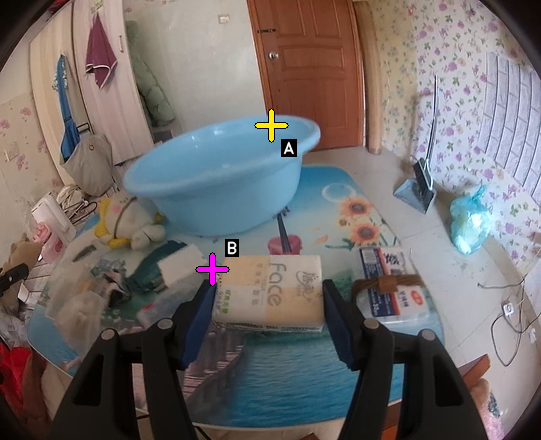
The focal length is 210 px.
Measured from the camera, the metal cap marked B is 18.7 centimetres away.
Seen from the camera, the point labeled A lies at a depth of 31.1 centimetres.
